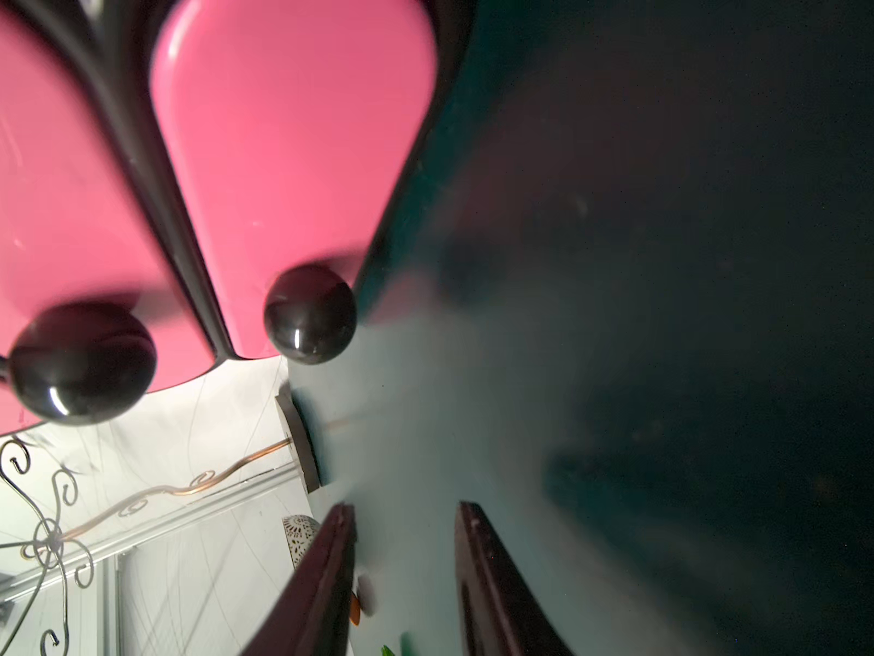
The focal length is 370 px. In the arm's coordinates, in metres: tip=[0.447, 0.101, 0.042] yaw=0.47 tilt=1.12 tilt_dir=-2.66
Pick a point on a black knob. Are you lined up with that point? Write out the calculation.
Black knob: at (83, 351)
Going straight down, the gripper lands at: (497, 481)
Error right in the picture ≈ -0.046 m
Error up in the picture ≈ 0.041 m
Picture right, in the arm's axes = (cos(yaw), sin(yaw)) = (cos(0.47), sin(0.47)) = (0.892, 0.453)
Picture up, in the arm's axes = (-sin(yaw), cos(yaw)) = (-0.453, 0.892)
Move = error right × picture right + error up × picture up = -0.046 × (0.892, 0.453) + 0.041 × (-0.453, 0.892) = (-0.060, 0.016) m
Target = tip + move = (0.447, 0.101) + (-0.060, 0.016) = (0.387, 0.117) m
Distance to move = √((-0.060)² + 0.016²) = 0.062 m
Lined up (within 0.02 m)? 0.062 ≥ 0.02, so no
